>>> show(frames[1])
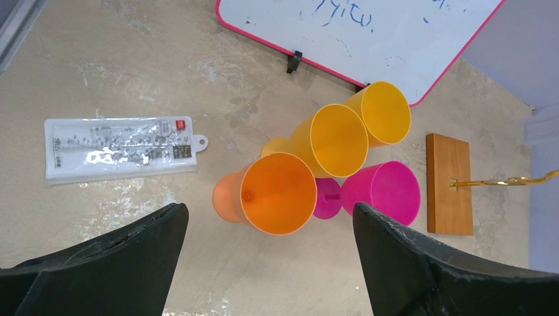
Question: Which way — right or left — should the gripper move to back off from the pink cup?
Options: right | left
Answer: left

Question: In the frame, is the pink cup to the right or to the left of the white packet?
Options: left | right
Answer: right

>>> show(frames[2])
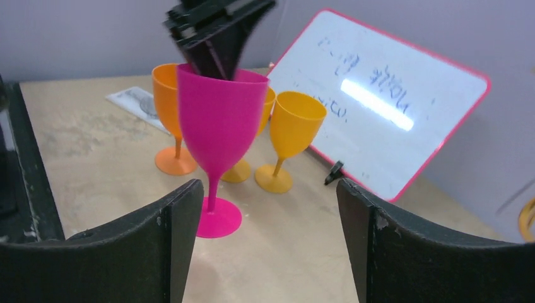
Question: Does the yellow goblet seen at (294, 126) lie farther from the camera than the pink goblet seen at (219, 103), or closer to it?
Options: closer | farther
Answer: farther

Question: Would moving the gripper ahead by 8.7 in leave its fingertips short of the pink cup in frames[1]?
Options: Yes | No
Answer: No

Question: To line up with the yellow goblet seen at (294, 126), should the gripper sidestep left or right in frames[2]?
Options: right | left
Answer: right

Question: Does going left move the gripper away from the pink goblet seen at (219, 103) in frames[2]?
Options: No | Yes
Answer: No

